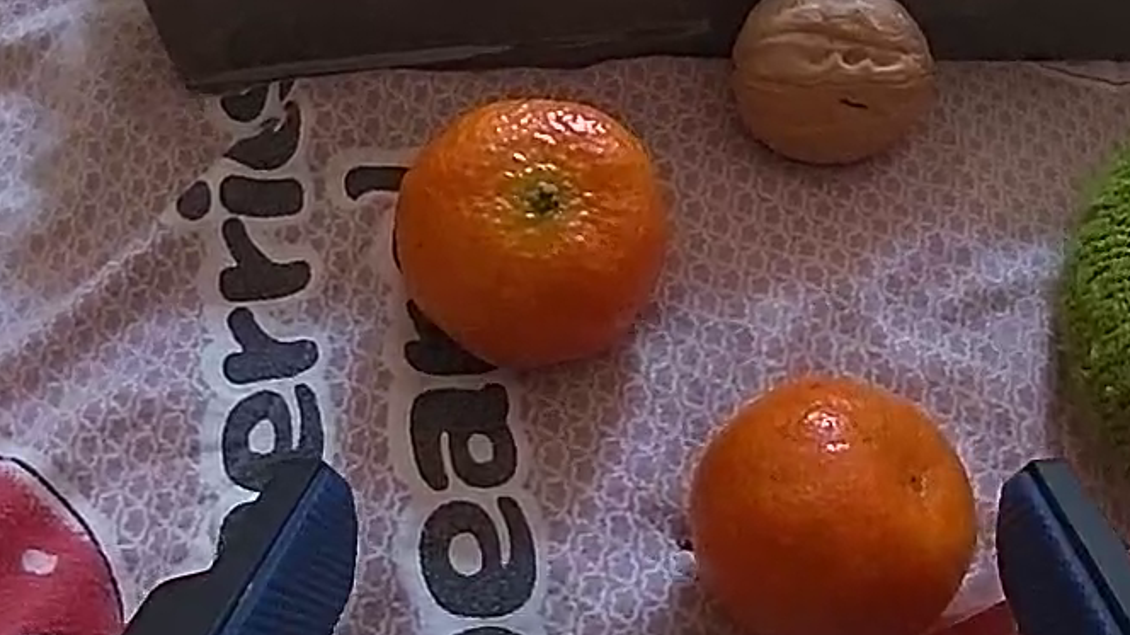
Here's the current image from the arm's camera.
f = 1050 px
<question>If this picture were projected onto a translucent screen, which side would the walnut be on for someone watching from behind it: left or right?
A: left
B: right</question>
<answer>A</answer>
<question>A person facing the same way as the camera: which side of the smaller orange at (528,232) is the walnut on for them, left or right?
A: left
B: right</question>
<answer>B</answer>
